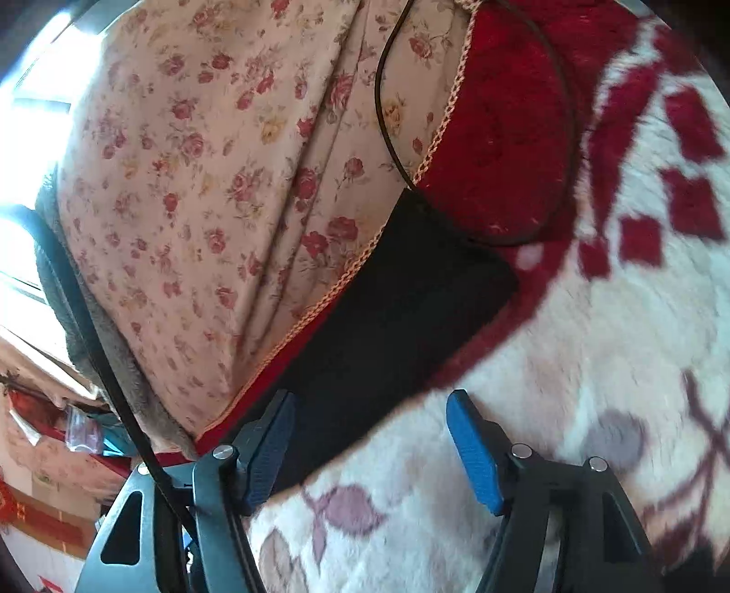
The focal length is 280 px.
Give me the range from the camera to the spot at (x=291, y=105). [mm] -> The distance between the lens and the spot at (x=291, y=105) is 161 millimeters.
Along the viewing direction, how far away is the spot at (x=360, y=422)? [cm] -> The spot at (x=360, y=422) lies at roughly 15.4 centimeters from the camera.
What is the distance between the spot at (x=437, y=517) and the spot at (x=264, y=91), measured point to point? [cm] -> Straight-line distance, the spot at (x=437, y=517) to the spot at (x=264, y=91): 30.6 centimeters.
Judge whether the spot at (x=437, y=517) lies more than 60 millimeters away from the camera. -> yes
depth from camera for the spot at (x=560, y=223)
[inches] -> The distance from the camera to the spot at (x=560, y=223) is 4.1 inches.
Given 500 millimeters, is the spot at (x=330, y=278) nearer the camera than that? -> yes
